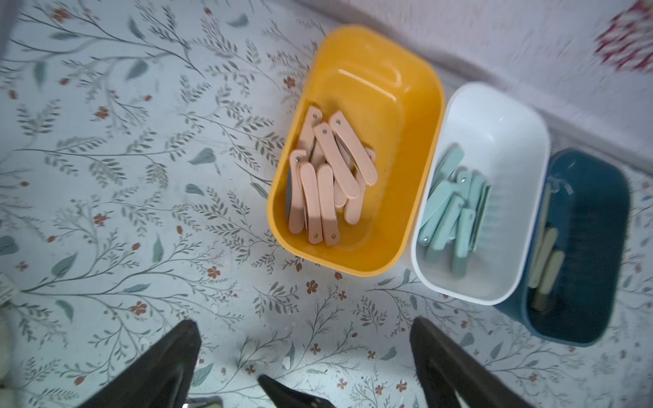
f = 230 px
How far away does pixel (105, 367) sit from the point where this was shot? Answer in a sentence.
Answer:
From the viewpoint of this photo, pixel (105, 367) is 26.4 cm away.
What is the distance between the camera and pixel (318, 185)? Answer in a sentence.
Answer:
The distance between the lens and pixel (318, 185) is 28.0 cm.
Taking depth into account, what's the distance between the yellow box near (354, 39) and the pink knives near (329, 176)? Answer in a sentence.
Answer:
The vector from the yellow box near (354, 39) to the pink knives near (329, 176) has a length of 14.6 cm.
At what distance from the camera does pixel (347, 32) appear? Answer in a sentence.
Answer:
The camera is separated from pixel (347, 32) by 24.8 cm.
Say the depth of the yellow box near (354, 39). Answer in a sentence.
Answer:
Looking through the camera, the yellow box near (354, 39) is about 25.7 cm away.
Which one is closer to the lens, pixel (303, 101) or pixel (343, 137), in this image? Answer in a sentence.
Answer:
Comparing how far pixel (303, 101) and pixel (343, 137) are from the camera, the nearer is pixel (303, 101).
